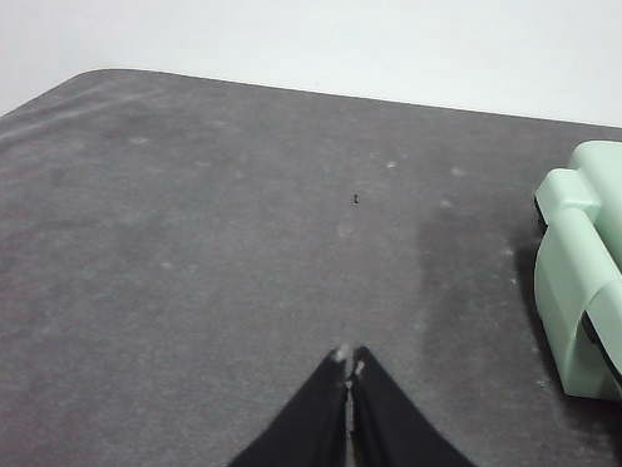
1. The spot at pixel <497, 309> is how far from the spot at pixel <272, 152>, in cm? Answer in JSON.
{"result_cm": 27.5}
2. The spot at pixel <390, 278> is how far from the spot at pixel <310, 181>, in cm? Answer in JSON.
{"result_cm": 15.0}
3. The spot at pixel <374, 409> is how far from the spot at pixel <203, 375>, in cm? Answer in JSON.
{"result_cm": 21.2}
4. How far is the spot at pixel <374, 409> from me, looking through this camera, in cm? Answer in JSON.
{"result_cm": 9.2}
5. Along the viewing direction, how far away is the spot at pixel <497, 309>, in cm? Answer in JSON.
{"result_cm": 35.0}
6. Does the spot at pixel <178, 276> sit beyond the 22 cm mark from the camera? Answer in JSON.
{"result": true}
